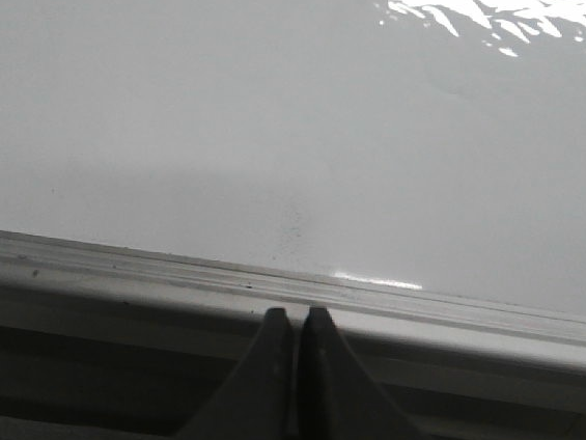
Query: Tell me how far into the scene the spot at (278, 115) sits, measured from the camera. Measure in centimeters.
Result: Roughly 19 centimeters.
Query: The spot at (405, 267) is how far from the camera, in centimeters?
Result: Looks like 19 centimeters.
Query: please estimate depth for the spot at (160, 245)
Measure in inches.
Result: Looks like 8 inches.
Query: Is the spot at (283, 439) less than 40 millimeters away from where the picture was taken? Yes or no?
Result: no
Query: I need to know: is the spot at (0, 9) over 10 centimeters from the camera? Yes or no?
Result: yes
